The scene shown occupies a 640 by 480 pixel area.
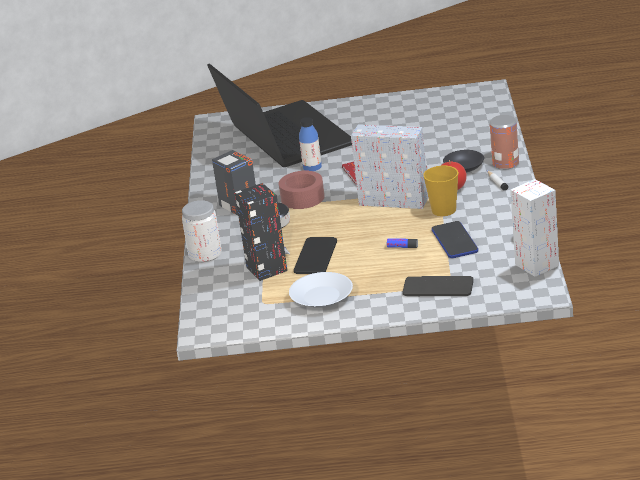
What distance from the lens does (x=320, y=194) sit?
4.228m

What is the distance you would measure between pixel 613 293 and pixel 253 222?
5.694 feet

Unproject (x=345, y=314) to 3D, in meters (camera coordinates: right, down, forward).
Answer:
(0.056, 0.163, 3.786)

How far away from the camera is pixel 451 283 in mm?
3830

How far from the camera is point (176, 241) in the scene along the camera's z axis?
19.133ft

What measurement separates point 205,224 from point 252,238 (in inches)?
6.06

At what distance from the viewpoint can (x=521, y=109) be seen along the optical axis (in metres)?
6.396

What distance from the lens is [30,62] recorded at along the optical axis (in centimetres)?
642.6

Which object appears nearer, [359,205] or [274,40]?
[359,205]

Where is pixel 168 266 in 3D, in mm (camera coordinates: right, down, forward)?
(-497, 87, 5693)

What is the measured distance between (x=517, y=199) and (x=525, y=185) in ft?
0.134

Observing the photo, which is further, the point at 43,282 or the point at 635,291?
the point at 43,282

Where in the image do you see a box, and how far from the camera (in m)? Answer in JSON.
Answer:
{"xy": [389, 166], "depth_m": 4.117}

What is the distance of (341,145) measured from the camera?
175.88 inches

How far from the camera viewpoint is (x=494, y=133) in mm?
4233

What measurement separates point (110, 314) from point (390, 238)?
66.92 inches

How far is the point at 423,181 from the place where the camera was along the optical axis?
4.141 meters

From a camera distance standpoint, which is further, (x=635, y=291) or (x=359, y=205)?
(x=635, y=291)
